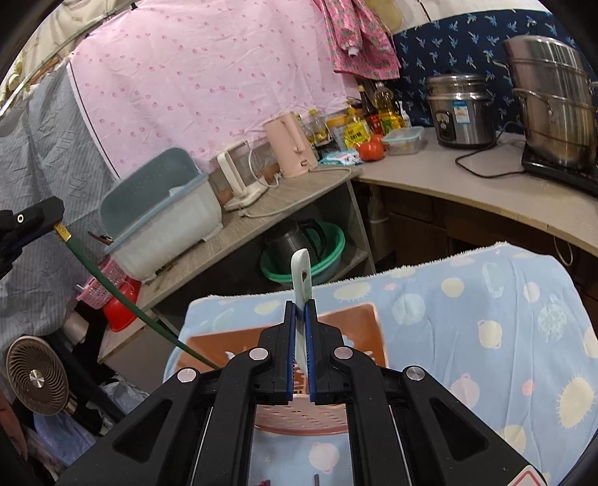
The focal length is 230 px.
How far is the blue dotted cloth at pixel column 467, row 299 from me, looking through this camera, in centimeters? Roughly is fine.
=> 24 cm
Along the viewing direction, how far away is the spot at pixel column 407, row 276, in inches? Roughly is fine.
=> 13 in
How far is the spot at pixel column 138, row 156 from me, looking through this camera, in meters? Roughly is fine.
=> 0.67 m
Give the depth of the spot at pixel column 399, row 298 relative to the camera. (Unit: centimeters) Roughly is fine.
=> 30 cm
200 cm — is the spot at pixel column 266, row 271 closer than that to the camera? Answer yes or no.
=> yes
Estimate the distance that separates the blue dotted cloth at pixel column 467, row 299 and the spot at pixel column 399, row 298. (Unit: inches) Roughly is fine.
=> 4 in
